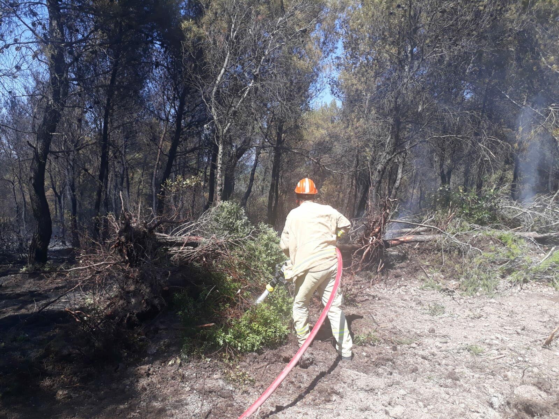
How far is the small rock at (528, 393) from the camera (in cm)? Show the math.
Edges: (514, 390), (547, 395)
Real span ≈ 30.1 cm
Span in pixels = √((547 − 514)² + (395 − 390)²) = 33 px
Focal length ≈ 390 px
Distance = focal length × real span ÷ span in pixels = 390 × 30.1 ÷ 33 = 355.7 cm
